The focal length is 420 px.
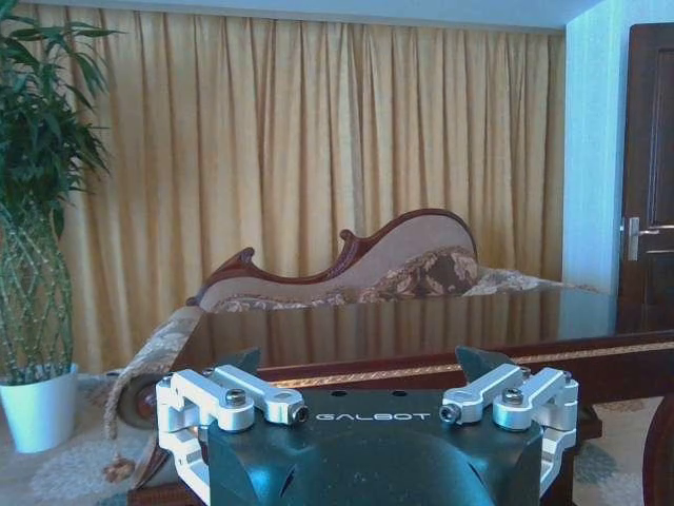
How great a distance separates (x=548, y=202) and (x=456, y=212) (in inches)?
31.58

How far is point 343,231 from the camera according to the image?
240.4 centimetres

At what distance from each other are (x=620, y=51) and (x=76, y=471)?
135.90 inches

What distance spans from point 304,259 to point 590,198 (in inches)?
73.74

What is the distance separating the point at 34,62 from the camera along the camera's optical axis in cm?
194.0

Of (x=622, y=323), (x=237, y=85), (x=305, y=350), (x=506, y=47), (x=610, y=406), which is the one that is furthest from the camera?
(x=506, y=47)

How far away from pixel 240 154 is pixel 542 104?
7.564 ft

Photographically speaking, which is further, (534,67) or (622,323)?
(534,67)

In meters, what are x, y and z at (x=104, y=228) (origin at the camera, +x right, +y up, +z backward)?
(-1.483, 0.190, -2.617)

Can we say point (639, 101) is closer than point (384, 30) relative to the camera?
Yes

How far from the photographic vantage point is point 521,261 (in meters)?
3.272

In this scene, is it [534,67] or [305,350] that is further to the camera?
[534,67]

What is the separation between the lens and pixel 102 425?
2087 millimetres

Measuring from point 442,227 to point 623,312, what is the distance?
57.74 inches

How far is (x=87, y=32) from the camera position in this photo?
201.5 cm

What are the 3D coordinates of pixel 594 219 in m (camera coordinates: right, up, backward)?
(1.575, 0.237, -2.542)

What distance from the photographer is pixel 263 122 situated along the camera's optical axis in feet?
9.024

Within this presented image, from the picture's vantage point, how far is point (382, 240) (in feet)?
7.986

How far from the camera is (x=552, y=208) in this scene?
3263 mm

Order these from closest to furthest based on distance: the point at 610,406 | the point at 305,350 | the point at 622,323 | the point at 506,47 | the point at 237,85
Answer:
the point at 305,350
the point at 622,323
the point at 610,406
the point at 237,85
the point at 506,47

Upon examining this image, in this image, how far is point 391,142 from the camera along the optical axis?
2.956 m

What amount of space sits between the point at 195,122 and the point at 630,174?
2.589 metres

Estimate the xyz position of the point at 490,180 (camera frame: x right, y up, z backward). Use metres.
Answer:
(1.154, 0.590, -3.157)
